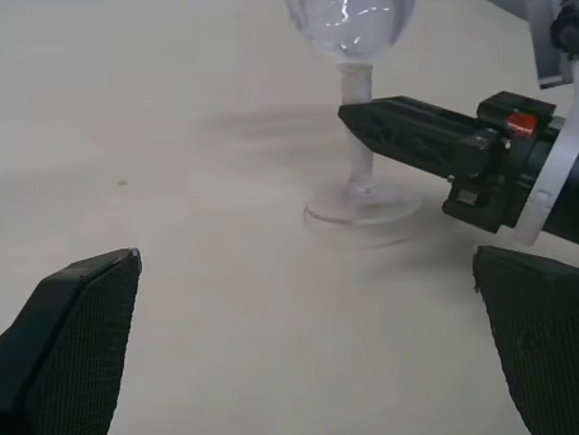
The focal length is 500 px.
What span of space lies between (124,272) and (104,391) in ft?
0.07

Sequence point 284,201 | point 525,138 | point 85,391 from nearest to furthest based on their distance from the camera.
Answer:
point 85,391
point 525,138
point 284,201

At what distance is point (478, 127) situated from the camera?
23.9 centimetres

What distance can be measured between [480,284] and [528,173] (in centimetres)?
14.4

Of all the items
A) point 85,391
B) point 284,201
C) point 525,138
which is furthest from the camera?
point 284,201

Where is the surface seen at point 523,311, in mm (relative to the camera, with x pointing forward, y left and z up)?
(85, -40, -16)

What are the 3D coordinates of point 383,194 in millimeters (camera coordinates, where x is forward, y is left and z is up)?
(331, -62, 15)

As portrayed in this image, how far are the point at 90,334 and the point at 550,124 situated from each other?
0.23 meters

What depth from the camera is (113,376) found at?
0.273ft

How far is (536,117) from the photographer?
0.23 meters

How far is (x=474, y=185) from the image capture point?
237 millimetres

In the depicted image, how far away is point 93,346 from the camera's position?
0.245ft

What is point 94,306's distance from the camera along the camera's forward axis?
76 millimetres

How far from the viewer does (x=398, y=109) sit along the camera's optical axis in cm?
25.7

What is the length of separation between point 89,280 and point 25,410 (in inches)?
0.93

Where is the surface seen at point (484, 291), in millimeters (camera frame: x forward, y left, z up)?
(100, -39, -15)

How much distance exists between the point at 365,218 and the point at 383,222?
0.01 m

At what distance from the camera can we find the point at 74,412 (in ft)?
0.22

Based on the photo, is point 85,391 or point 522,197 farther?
point 522,197

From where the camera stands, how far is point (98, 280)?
0.08 metres

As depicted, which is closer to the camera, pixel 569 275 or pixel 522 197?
pixel 569 275

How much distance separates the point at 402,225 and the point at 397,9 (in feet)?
0.43
